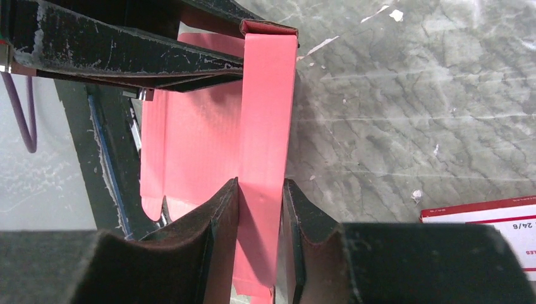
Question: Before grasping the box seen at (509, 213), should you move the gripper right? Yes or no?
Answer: Yes

